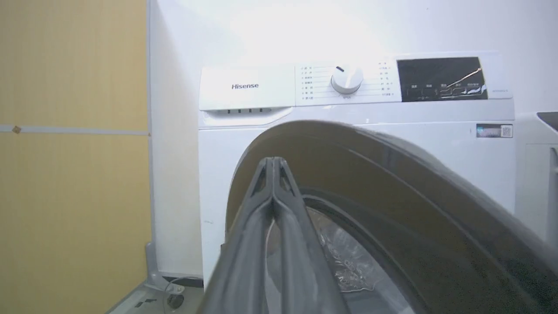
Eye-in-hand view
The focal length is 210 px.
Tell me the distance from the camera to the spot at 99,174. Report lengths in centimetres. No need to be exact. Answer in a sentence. Along the camera's viewing axis, the spot at 99,174 is 76 cm out.
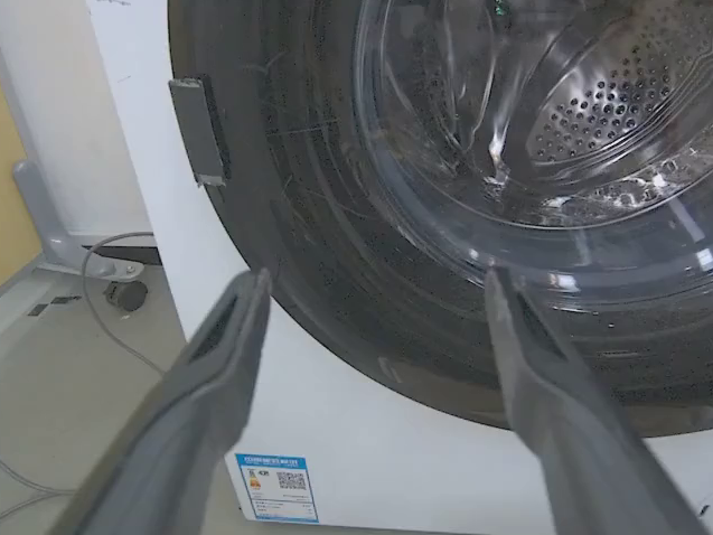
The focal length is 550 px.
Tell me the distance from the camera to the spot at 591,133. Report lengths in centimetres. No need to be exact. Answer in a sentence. Along the camera's viewing axis, the spot at 591,133 is 35 cm out.
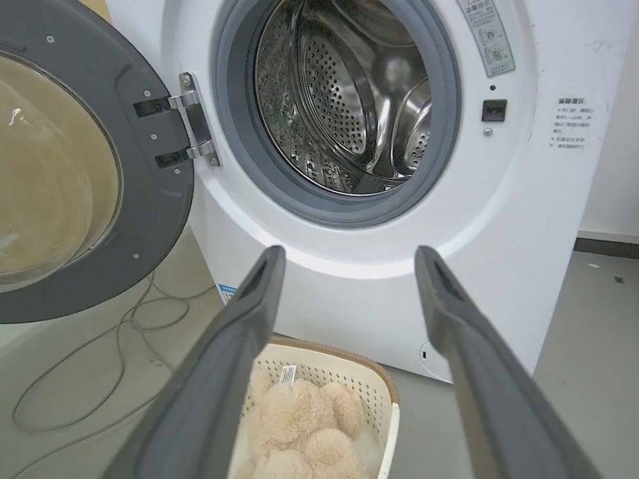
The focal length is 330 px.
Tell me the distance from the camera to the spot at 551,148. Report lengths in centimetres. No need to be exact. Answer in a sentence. Along the camera's viewing axis, the spot at 551,148 is 29 cm out.
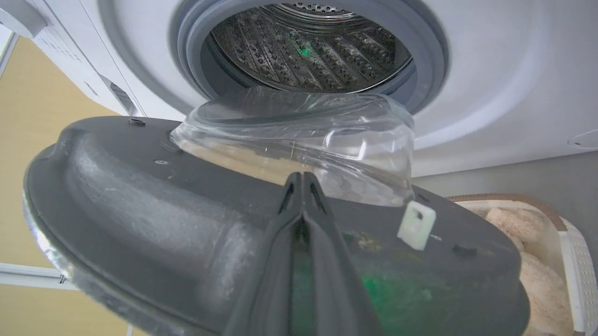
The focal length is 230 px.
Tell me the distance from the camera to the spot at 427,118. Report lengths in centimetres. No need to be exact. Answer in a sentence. Along the camera's viewing axis, the spot at 427,118 is 33 cm out.
